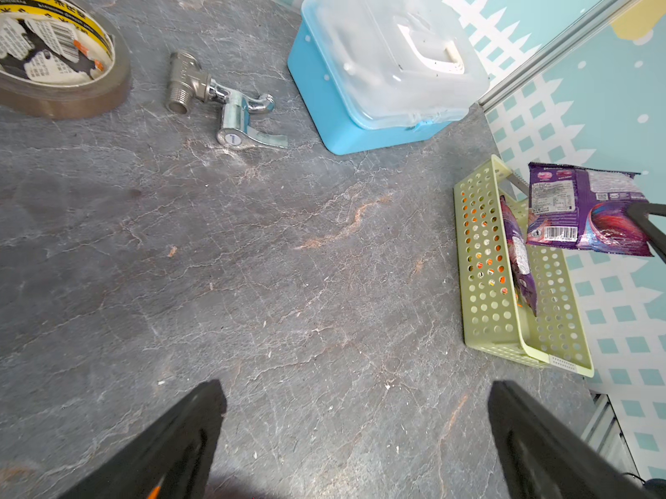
Of the two upright gridlines in a rule-of-thirds overlay, which one, left or right, is closer to the metal valve?
left
If the metal valve were shoved sideways into the tape roll, which side of the metal valve would take the hit, left or right, as the camera sees it?
left
Which direction, left or right, would you tug the tape roll to get it farther from the middle of the image?
left
If this photo were printed and then turned round through a full circle, which side would the purple bag seen at (579, 201) be on, left or right?
right
